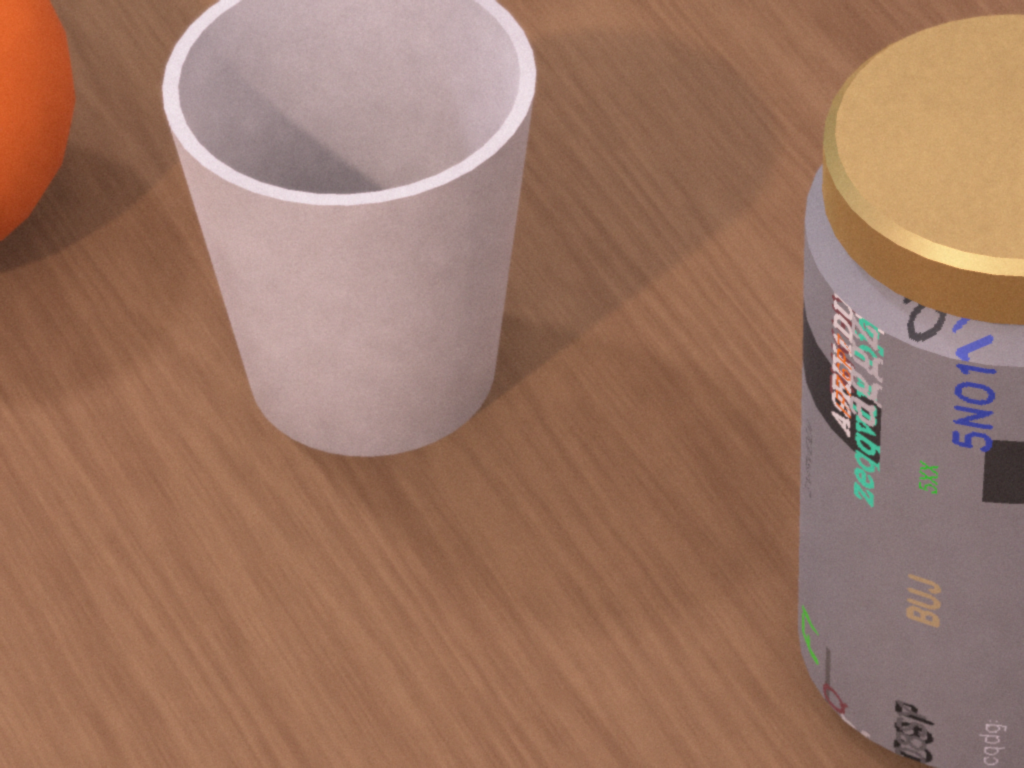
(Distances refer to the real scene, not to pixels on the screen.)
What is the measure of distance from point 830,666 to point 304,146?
0.160m

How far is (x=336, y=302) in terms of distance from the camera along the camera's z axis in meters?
0.835

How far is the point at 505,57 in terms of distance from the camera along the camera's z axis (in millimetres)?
849

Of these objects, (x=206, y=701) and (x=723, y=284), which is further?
(x=723, y=284)

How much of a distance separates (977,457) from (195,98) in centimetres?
18.8

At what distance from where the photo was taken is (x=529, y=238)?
918 mm

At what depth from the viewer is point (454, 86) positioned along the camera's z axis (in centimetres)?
86.9

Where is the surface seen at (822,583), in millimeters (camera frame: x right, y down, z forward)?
(57, 36, 797)

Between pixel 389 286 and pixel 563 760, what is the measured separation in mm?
96

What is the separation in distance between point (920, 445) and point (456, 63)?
160 mm

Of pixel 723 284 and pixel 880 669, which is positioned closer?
pixel 880 669

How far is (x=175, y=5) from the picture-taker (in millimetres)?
977

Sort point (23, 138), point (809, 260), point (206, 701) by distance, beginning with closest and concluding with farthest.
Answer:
1. point (809, 260)
2. point (206, 701)
3. point (23, 138)

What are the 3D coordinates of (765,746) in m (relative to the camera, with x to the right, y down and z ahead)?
(0.047, 0.068, 0.817)

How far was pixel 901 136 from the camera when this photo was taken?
740 mm

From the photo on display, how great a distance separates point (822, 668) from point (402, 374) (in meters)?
0.105

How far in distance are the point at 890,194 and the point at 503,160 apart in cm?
11.7

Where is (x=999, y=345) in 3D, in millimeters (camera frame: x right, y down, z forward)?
(81, -6, 729)

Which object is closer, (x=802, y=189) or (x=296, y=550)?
(x=296, y=550)

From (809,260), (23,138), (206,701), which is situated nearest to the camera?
(809,260)

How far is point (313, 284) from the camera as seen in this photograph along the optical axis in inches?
32.76

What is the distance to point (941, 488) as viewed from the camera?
0.753m

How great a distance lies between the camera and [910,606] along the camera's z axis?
0.777 meters
